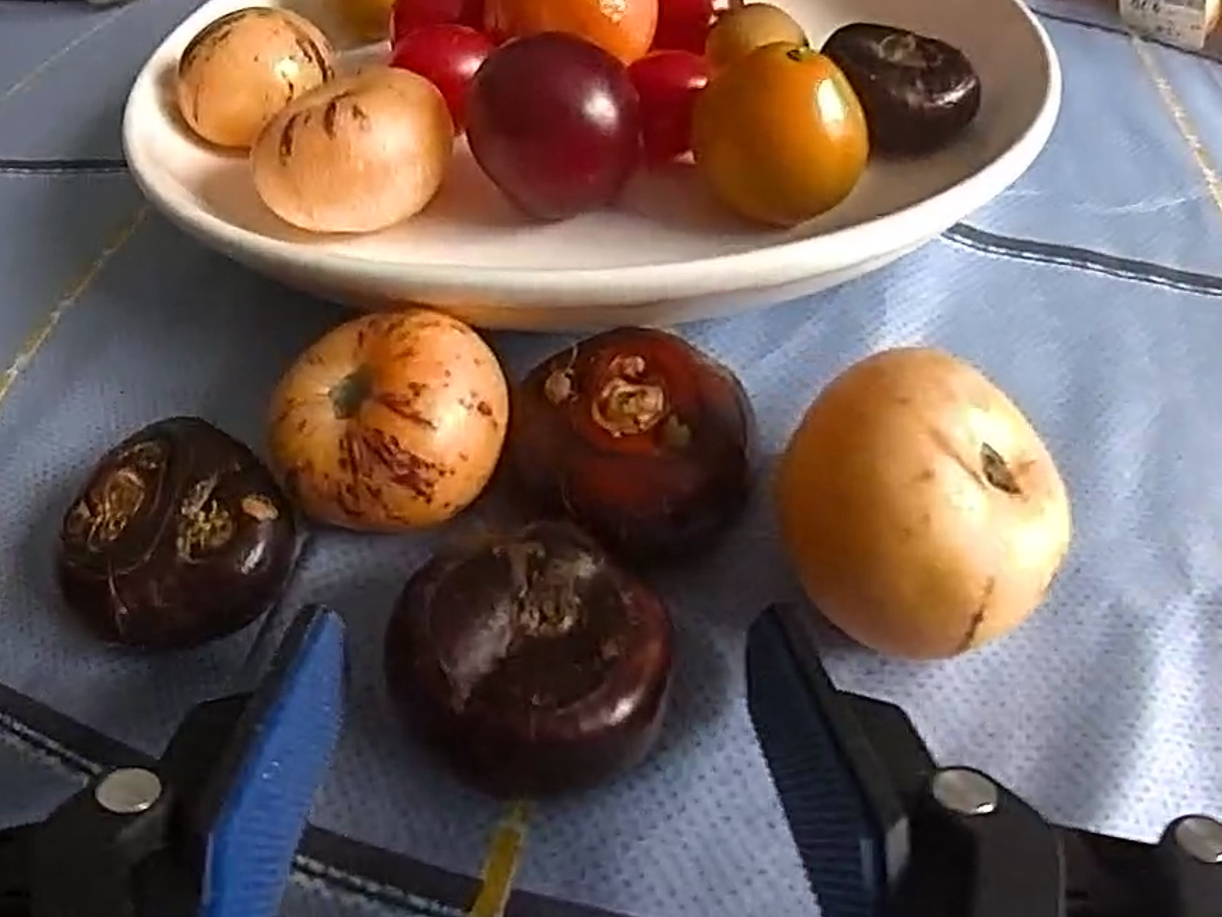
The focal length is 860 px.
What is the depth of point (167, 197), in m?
0.17
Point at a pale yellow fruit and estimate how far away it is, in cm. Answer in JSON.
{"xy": [924, 499], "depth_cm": 10.7}
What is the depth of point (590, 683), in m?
0.11
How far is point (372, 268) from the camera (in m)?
0.14
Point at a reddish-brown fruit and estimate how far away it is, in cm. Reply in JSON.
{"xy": [629, 419], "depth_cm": 13.7}
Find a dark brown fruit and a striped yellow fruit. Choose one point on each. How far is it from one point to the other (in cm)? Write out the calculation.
Dark brown fruit: at (529, 651), depth ≈ 11.4 cm
Striped yellow fruit: at (388, 419), depth ≈ 13.1 cm
Offset in the image plane ≈ 3.8 cm
Depth offset = 13.1 - 11.4 = 1.7 cm
Straight-line distance = sqrt(offset in the image plane^2 + depth offset^2) = sqrt(3.8^2 + 1.7^2) = 4.2 cm
